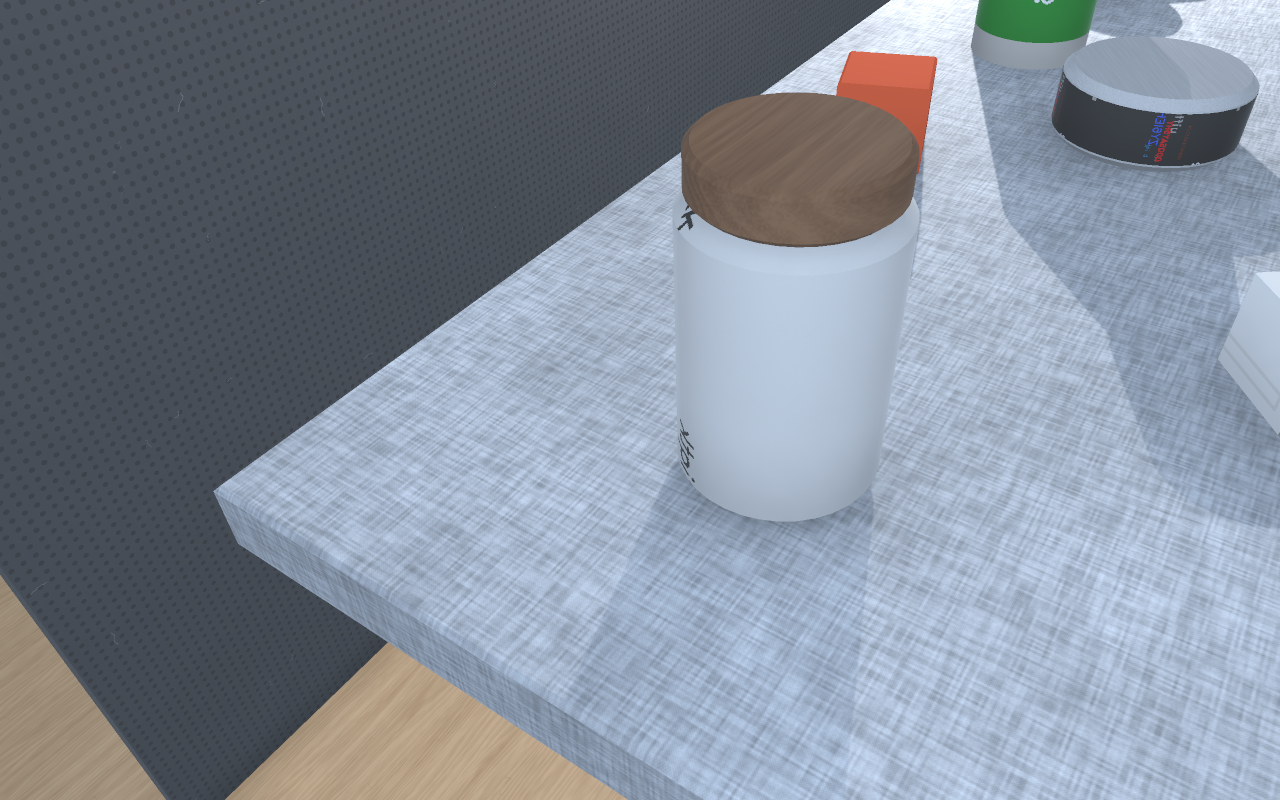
Prompt: Who's closer to the camera, the can at x=1153, y=103 or the jar at x=790, y=298?
Response: the jar

Prompt: How far would I have to move to get from the can at x=1153, y=103 to the jar at x=790, y=298 in a straight line?
Response: 294 mm

Prompt: Find the depth of the point at x=928, y=206.
Response: 434 mm

Prompt: What depth does the camera see the point at x=716, y=297 at?
Response: 244 mm

Prompt: What's the range from the camera to the point at x=15, y=324?
Response: 598 mm

Prompt: Tell me the distance between the camera and the point at x=1248, y=293.
Response: 323 mm

Prompt: If you measured from the camera, how much farther would the point at x=230, y=266 be than the point at x=759, y=367?
Response: 461 mm

